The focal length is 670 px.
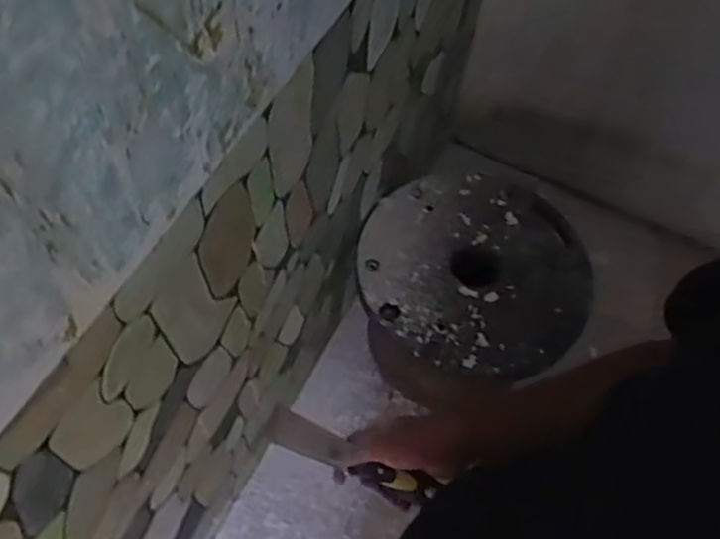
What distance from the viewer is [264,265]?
0.98 meters

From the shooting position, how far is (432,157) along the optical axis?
1796 mm

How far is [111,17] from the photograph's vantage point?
45.9cm

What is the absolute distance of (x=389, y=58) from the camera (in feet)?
3.77

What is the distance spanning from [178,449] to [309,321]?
450 mm

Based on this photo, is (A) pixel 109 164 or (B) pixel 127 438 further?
(B) pixel 127 438

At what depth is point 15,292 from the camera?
0.49 meters

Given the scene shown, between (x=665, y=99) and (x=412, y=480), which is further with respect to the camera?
(x=665, y=99)

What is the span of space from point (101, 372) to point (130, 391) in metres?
0.10

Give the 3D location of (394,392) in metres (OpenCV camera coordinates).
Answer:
(0.082, 0.295, 1.603)

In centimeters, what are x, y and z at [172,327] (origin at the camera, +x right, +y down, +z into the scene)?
(-22.2, 6.8, 79.0)

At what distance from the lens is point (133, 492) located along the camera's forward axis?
897 mm

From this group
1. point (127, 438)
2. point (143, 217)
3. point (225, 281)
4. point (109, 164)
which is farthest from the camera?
point (225, 281)

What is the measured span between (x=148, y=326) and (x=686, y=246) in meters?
1.74

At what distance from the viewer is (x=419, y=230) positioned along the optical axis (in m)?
1.45

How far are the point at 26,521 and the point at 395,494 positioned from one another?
366 mm

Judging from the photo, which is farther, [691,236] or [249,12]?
[691,236]

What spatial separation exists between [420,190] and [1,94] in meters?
1.16

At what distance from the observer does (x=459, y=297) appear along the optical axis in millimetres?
1369

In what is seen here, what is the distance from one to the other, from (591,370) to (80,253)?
0.43 meters

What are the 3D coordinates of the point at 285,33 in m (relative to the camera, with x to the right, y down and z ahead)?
(-0.081, -0.256, 0.724)

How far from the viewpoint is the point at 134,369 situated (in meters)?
0.74

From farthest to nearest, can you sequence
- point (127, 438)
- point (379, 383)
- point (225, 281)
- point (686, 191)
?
point (686, 191), point (379, 383), point (225, 281), point (127, 438)
